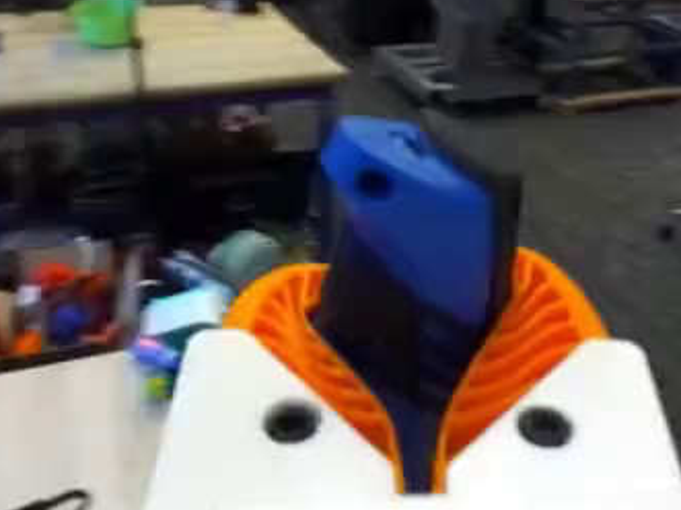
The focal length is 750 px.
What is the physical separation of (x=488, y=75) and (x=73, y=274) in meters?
3.691

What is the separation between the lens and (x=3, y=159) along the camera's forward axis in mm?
2929

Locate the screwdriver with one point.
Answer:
(418,223)

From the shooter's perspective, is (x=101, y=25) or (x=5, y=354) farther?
(x=101, y=25)

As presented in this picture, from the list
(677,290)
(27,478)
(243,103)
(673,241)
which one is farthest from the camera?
(673,241)

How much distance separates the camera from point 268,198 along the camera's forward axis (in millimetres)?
2607

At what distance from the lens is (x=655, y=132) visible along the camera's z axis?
13.875ft

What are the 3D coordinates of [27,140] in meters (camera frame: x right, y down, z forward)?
(-1.235, -0.457, 3.062)

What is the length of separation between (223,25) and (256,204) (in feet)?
2.532

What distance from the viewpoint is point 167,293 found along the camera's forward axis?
1.310m

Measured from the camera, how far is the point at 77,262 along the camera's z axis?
1.349m

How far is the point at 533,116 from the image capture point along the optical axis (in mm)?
4351

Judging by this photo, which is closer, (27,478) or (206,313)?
(27,478)

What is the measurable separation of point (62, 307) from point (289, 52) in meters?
1.681

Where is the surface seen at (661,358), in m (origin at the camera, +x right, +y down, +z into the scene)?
(1.090, 0.354, 2.509)

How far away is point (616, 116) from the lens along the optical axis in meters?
4.400

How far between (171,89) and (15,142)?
3.465 ft

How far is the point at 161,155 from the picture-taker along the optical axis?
2730 millimetres
